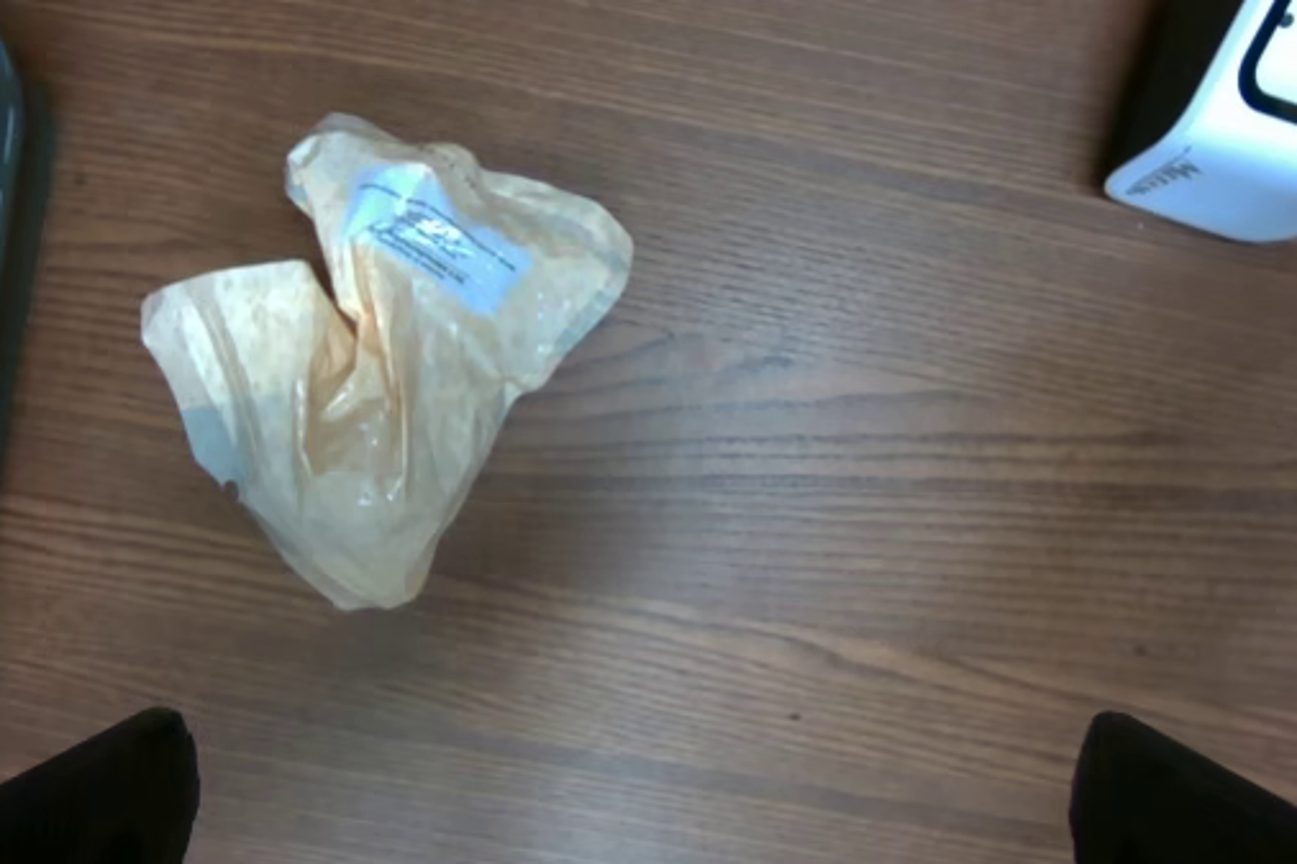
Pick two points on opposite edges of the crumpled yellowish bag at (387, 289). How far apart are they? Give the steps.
Real size ≈ 16.1 cm
Edge pixels: (242, 504), (475, 161)
Size in pixels = √((475 − 242)² + (504 − 161)²) = 415 px
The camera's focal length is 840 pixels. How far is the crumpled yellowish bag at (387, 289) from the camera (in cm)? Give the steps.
Distance from the camera = focal length × real size ÷ size in pixels = 840 × 16.1 ÷ 415 = 32.6 cm
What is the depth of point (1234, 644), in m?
0.40
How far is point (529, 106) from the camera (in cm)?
36.0
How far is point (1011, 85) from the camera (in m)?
0.37
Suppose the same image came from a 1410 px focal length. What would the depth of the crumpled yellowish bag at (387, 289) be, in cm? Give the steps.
Distance from the camera = focal length × real size ÷ size in pixels = 1410 × 16.1 ÷ 415 = 54.7 cm
